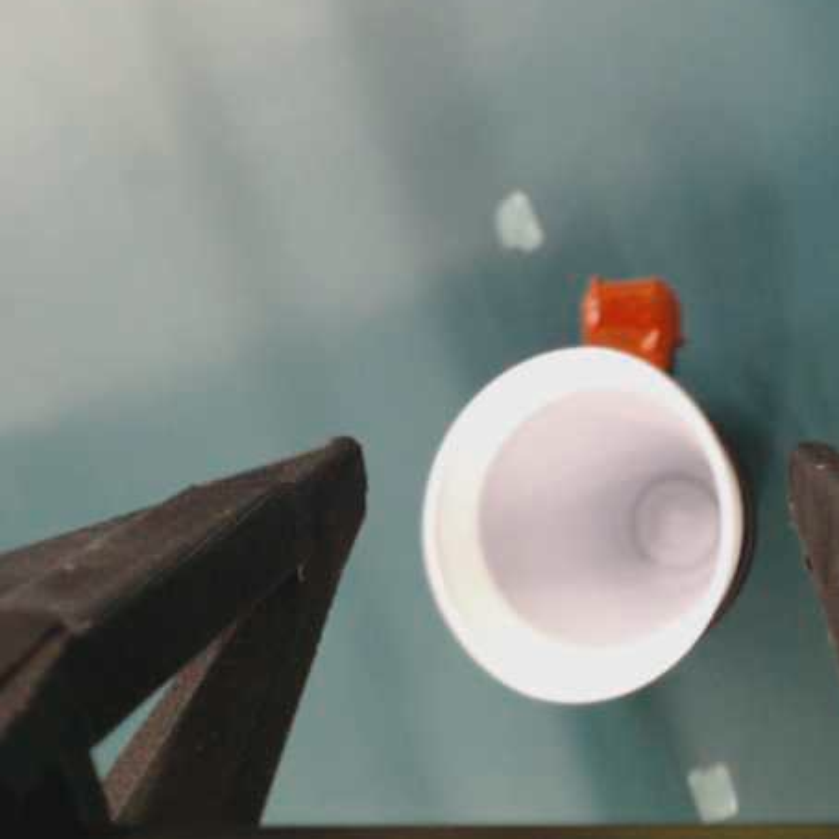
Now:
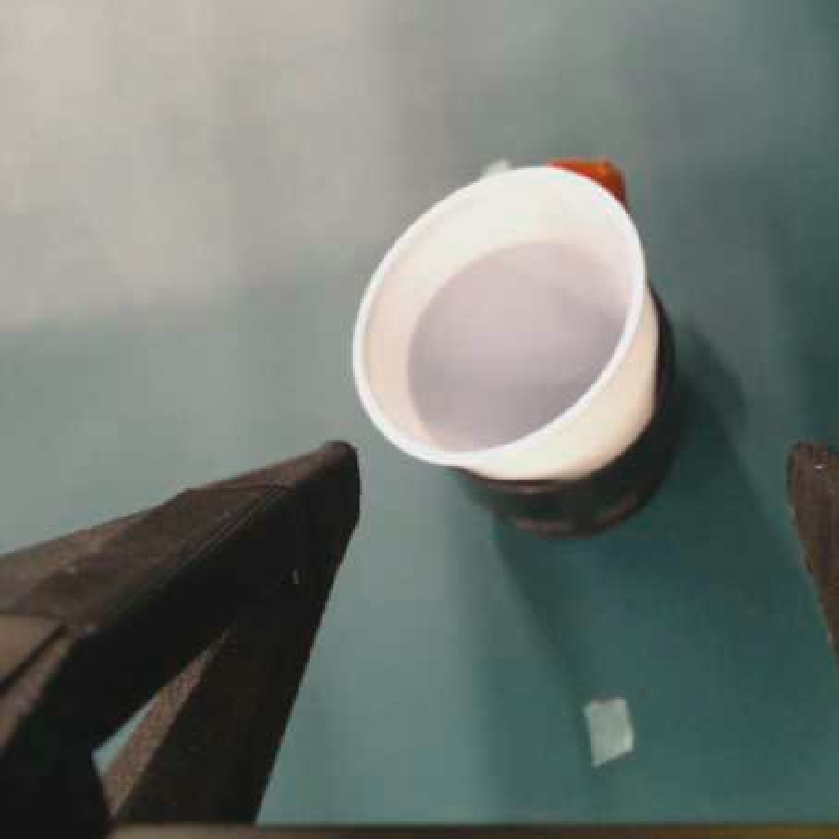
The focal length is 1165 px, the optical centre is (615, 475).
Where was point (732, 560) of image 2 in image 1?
[814, 624]
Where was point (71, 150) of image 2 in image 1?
[40, 215]
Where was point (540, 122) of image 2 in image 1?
[556, 141]
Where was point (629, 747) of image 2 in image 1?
[734, 810]
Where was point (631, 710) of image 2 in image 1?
[731, 774]
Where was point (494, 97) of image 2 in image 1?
[499, 111]
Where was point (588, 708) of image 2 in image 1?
[692, 777]
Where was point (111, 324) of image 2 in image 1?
[139, 419]
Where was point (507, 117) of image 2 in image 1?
[517, 137]
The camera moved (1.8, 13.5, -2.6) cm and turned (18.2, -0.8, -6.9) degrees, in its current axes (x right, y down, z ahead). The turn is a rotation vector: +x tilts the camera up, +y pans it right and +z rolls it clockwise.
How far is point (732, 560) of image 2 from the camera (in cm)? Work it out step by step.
Same point in image 1: (814, 624)
Lens distortion: small
With the camera's turn undone = (814, 624) rotated by (-18.2, 0.8, 6.9) degrees = (807, 1058)
Disparity in y = 1058 - 560 = 498 px
Pixels from centre = 1058 - 475 = 583 px
Depth = (focal length * move down - pixels from centre * move ahead) / disparity = (1165 * 13.5 - 583 * (-2.6)) / 498 = (15727.5 - (-1515.8)) / 498 = 17243.3 / 498 = 34.6 cm
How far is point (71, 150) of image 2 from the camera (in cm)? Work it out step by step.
Same point in image 1: (40, 215)
Lens distortion: too large to triangulate
Estimated depth: about 42.2 cm
